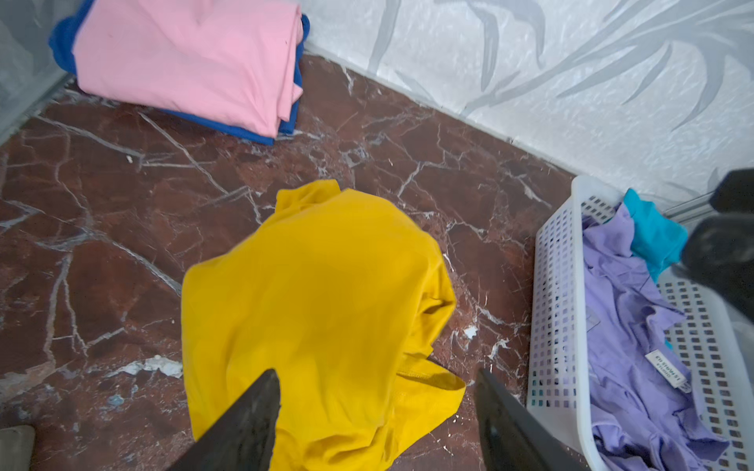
If the image centre were the origin and the x-axis pointed left, would the white perforated basket located at (554,285)'s x value be negative or positive? -> Negative
Left or right: which direction should I push the white perforated basket located at (554,285) to close its gap with the photo's centre line? -> Left
